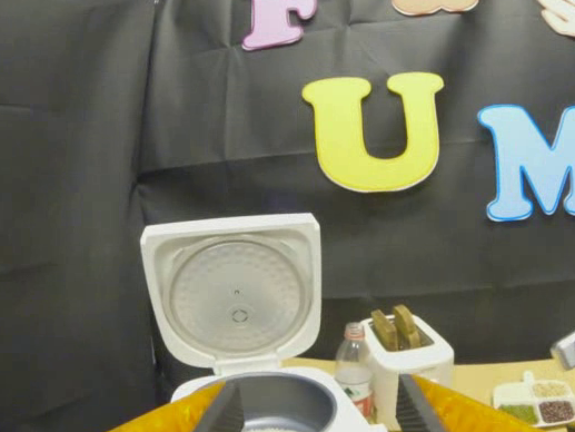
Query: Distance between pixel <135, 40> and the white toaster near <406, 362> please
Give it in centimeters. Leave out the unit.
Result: 126.0
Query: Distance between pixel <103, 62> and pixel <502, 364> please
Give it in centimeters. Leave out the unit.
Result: 142.8
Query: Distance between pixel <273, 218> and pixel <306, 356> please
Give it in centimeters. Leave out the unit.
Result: 62.6
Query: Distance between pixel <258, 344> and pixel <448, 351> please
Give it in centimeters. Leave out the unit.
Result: 31.9
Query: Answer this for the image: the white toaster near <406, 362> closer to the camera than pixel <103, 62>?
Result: yes
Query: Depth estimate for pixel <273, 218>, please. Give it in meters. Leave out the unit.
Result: 0.496
